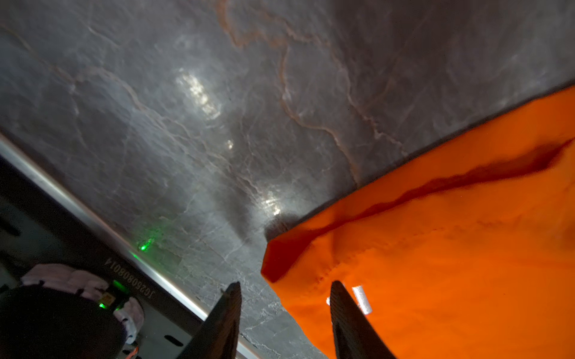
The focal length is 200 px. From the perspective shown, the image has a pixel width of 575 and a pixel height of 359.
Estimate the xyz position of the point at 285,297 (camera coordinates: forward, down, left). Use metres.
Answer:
(0.107, 0.059, 0.000)

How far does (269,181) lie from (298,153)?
18mm

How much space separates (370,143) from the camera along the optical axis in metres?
0.08

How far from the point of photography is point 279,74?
7.2 centimetres

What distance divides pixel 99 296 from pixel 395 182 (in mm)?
168

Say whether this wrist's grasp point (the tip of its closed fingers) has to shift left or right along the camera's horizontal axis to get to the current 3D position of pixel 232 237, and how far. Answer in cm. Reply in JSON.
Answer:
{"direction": "left", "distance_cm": 2.8}

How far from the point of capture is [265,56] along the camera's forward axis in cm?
7.0

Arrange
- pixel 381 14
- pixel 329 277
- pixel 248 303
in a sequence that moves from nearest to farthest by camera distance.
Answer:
pixel 381 14 < pixel 329 277 < pixel 248 303

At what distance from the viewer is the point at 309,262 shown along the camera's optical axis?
9.9 cm

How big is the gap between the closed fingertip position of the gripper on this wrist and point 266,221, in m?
0.03

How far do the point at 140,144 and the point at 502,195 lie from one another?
0.496ft

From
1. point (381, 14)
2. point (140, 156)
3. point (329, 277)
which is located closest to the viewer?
point (381, 14)

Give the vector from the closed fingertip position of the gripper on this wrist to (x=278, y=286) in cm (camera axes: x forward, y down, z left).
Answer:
(0.6, -0.1, 0.3)

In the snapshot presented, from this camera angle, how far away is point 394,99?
3.01 inches

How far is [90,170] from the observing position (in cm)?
8.9

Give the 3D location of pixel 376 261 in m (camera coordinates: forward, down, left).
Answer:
(0.111, 0.043, -0.050)

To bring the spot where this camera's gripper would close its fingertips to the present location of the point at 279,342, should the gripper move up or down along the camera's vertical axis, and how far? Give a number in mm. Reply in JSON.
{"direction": "down", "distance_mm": 71}

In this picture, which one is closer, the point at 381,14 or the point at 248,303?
the point at 381,14

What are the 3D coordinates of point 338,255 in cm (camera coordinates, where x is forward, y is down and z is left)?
(10.3, 3.7, -2.7)

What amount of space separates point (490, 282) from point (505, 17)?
13.3 centimetres

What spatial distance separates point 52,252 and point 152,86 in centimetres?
10.2

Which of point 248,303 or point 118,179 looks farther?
point 248,303

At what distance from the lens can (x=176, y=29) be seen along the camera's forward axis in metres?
0.07

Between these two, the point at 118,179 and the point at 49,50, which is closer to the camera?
the point at 49,50

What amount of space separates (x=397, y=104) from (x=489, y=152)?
0.142 ft

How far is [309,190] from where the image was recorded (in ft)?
0.31

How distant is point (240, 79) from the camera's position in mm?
73
